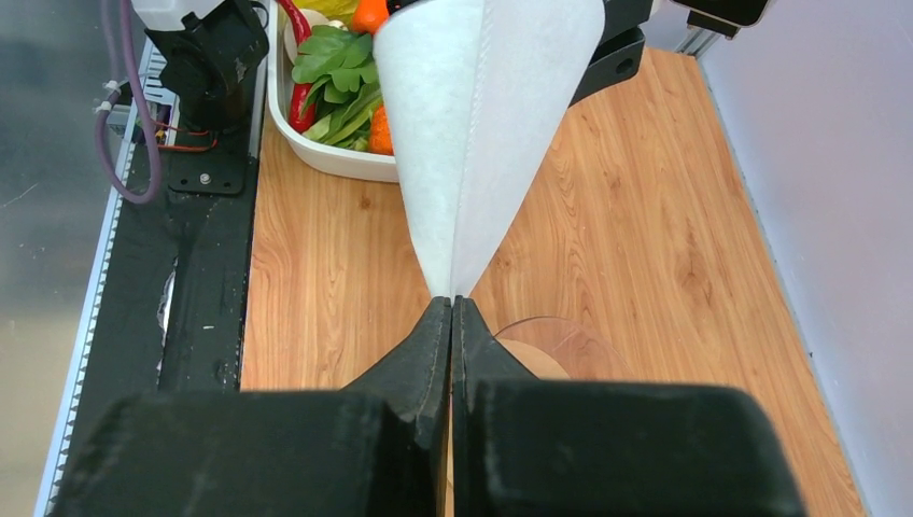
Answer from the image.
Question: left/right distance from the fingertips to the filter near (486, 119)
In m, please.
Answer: To be in line with the filter near (486, 119), the fingertips should slide 0.017 m to the right.

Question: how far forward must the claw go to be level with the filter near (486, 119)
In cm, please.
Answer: The gripper's remaining advance to be level with the filter near (486, 119) is 5.2 cm.

